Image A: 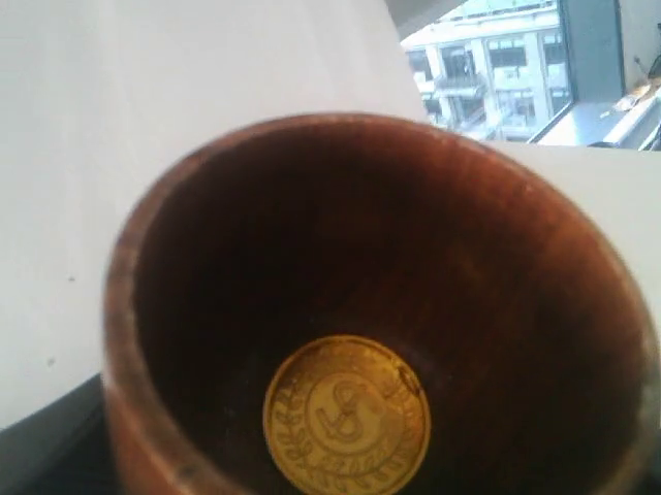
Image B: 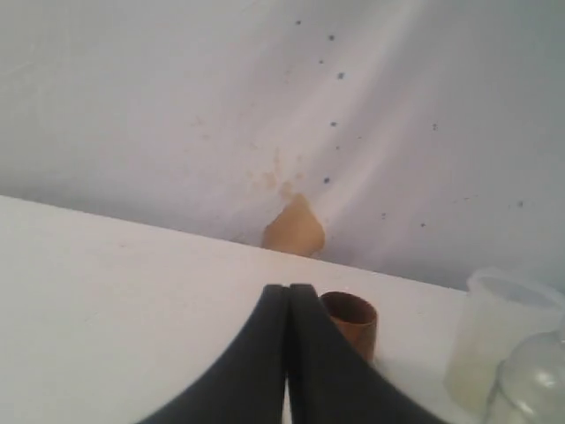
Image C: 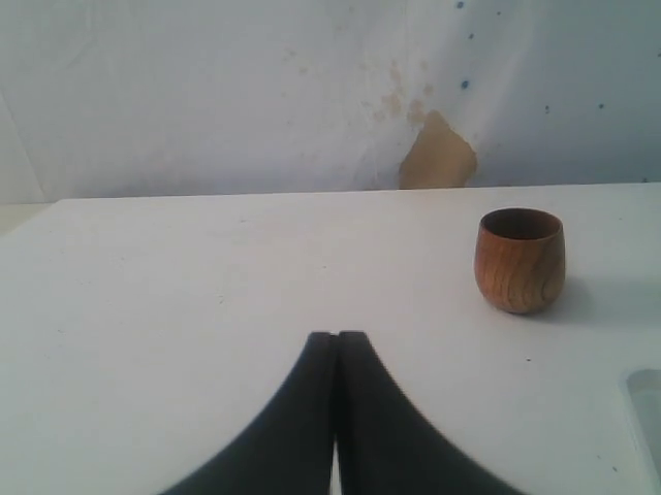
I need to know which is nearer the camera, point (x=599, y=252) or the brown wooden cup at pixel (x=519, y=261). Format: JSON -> {"result": "brown wooden cup at pixel (x=519, y=261)"}
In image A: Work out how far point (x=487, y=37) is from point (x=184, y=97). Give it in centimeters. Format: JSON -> {"result_cm": 217.3}
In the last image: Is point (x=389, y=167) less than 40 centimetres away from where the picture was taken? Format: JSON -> {"result": false}
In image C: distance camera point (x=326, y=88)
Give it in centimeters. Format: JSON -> {"result_cm": 73.8}
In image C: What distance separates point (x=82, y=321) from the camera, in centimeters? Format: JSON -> {"result_cm": 51.3}
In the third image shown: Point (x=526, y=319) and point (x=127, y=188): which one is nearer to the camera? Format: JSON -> {"result": "point (x=526, y=319)"}
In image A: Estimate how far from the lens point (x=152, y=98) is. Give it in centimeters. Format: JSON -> {"result_cm": 55.8}
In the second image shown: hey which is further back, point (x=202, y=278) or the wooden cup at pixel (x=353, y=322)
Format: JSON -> {"result": "point (x=202, y=278)"}
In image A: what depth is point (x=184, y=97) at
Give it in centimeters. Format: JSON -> {"result_cm": 57.9}
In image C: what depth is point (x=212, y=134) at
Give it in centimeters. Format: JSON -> {"result_cm": 79.4}
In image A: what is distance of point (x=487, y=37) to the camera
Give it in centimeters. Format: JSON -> {"result_cm": 241.1}
